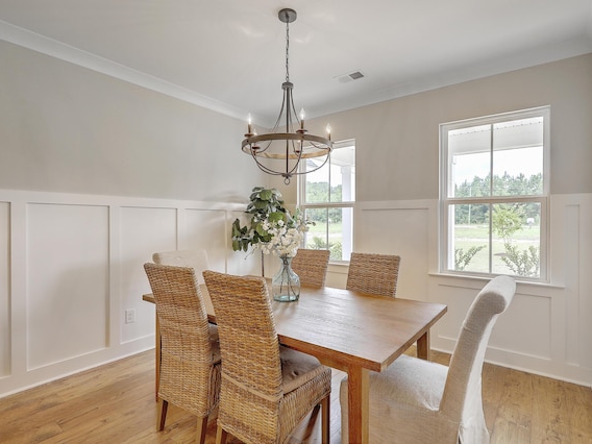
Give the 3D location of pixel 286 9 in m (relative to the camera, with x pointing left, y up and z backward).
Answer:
(0.06, 1.37, -2.14)

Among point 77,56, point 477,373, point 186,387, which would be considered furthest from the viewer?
point 77,56

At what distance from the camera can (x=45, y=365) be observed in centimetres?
256

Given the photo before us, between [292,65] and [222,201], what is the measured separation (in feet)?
5.66

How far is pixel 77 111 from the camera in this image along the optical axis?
8.98 ft

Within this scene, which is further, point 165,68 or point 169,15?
point 165,68

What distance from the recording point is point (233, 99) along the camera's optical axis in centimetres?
372

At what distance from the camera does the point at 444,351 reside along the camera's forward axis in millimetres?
3108

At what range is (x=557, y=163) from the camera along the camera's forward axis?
2596mm

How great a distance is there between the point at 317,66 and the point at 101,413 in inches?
122

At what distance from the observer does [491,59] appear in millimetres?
2813

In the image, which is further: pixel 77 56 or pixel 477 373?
pixel 77 56

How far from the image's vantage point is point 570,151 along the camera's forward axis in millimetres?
2547

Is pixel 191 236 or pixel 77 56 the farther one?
pixel 191 236

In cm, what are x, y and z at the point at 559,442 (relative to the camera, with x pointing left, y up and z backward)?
(-148, -124, -186)

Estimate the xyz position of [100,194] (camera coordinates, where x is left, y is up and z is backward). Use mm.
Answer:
(1694, 239, -2879)

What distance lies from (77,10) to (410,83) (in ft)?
9.16

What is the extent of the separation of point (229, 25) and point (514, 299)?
3.09 m

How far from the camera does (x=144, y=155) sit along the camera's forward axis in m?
3.19

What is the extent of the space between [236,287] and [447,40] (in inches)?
96.0

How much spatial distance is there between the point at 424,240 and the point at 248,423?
237cm

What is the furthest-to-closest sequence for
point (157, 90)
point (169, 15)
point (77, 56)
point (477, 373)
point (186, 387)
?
point (157, 90)
point (77, 56)
point (169, 15)
point (186, 387)
point (477, 373)

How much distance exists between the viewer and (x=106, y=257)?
2914 mm
